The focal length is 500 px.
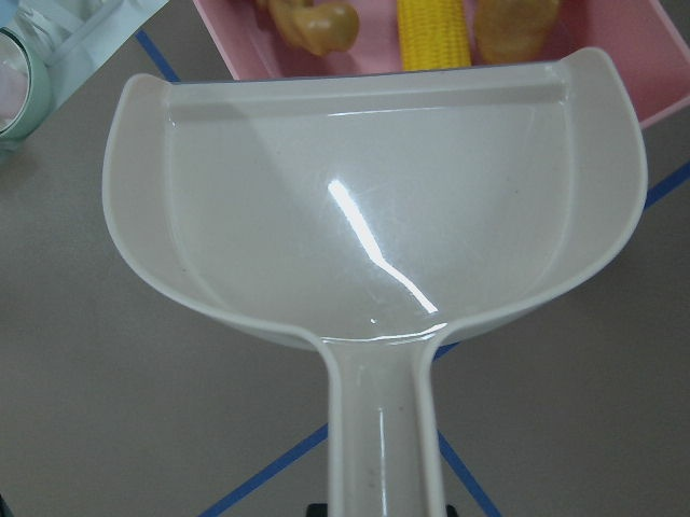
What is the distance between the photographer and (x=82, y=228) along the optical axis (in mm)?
473

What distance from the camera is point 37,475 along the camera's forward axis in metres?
0.486

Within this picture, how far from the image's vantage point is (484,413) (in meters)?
0.401

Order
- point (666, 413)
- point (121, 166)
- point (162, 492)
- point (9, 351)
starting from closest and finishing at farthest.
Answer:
point (121, 166) < point (666, 413) < point (162, 492) < point (9, 351)

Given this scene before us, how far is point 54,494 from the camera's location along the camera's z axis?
1.582ft

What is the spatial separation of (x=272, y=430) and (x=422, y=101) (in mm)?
313

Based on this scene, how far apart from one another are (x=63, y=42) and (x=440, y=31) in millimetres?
418

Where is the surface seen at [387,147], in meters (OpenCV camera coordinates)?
(0.020, -0.055, 0.241)

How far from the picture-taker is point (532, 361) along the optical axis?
0.393 m

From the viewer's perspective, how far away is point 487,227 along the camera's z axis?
0.228 metres

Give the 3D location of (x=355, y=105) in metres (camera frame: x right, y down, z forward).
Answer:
(0.005, -0.077, 0.246)

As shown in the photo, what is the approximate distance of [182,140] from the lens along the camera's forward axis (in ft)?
0.807

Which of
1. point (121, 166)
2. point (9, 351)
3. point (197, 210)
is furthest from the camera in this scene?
point (9, 351)

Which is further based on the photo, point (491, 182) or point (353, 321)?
point (491, 182)

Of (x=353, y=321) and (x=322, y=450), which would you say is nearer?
(x=353, y=321)

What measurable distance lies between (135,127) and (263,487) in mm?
337

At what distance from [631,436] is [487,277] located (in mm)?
256

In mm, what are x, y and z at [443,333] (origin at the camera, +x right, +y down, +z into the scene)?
(31, 23, 158)

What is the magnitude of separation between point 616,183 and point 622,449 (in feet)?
0.870

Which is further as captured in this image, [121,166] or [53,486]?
[53,486]

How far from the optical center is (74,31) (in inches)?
21.17

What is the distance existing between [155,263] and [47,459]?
0.403 metres

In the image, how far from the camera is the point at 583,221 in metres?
0.216
